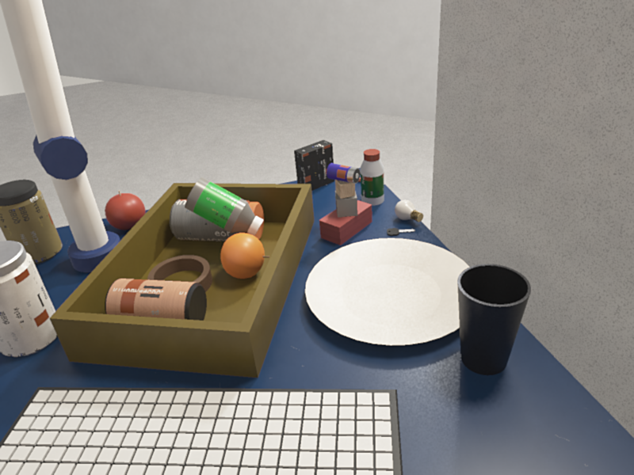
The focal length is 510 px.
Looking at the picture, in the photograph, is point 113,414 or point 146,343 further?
point 146,343

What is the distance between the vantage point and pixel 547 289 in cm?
88.0

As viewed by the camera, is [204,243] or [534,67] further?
[204,243]

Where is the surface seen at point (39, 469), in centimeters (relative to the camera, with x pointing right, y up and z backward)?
(-28.3, -23.7, -52.4)

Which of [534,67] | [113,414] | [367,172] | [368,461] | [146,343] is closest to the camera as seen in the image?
[368,461]

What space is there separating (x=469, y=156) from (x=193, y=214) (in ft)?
1.814

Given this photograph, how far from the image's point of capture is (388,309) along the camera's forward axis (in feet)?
2.337

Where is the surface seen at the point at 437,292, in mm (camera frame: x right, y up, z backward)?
(173, -79, -736)

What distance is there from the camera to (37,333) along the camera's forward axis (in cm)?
68.6

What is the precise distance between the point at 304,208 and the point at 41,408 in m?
0.469

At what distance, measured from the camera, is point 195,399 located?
0.587 meters

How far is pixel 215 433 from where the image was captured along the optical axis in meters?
0.549

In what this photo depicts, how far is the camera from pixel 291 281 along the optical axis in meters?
0.783

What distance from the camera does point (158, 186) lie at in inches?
108.72

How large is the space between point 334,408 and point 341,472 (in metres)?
0.076

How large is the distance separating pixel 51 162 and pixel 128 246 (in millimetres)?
162

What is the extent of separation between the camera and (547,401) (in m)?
0.568
